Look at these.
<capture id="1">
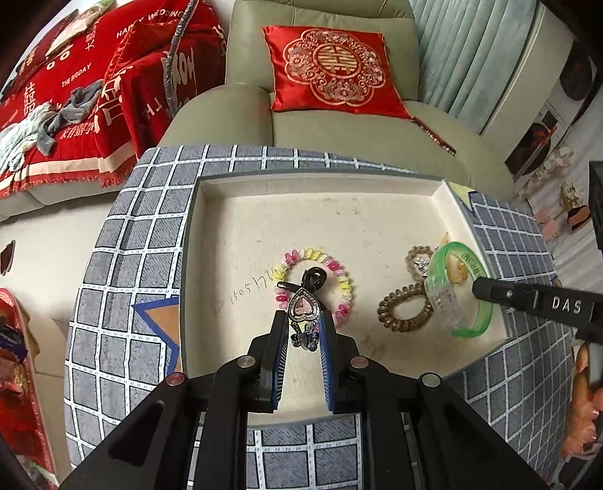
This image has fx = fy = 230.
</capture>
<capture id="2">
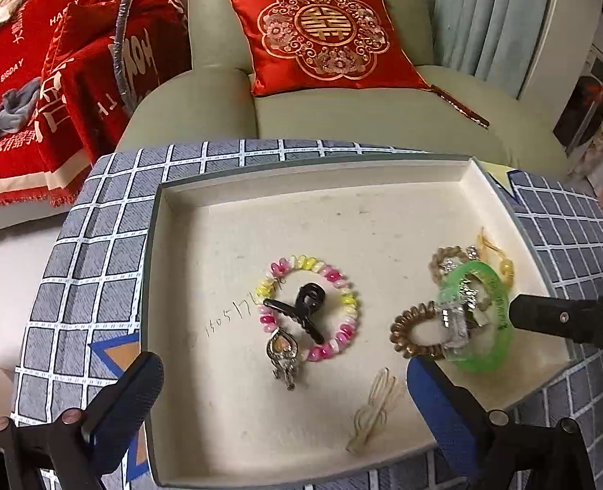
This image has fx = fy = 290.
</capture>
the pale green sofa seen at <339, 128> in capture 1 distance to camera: 492 millimeters.
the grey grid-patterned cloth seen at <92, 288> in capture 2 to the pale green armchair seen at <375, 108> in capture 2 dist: 548 millimeters.
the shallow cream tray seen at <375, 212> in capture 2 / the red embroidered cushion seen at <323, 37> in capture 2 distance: 540 millimeters.
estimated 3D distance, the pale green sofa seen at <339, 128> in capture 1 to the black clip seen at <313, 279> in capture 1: 457 millimeters.
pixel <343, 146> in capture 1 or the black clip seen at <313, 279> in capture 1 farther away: Pixel <343, 146> in capture 1.
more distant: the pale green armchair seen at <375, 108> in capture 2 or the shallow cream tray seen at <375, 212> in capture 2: The pale green armchair.
